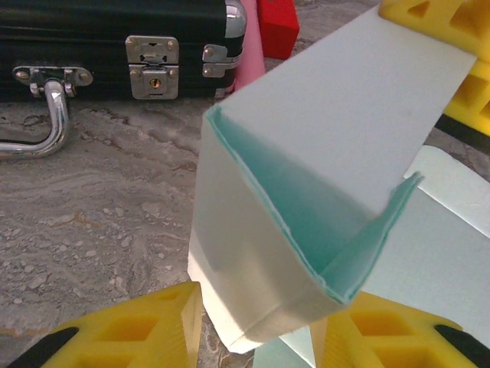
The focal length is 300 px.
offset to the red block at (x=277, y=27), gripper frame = Right: 1.9 centimetres, up: 8.2 centimetres, forward: 19.3 centimetres.
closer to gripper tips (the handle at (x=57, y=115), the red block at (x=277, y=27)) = The handle.
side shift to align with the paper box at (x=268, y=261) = Right: 0.3 centimetres.
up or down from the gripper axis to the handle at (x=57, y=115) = Up.
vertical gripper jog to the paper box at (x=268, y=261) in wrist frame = Up: 2.8 centimetres.
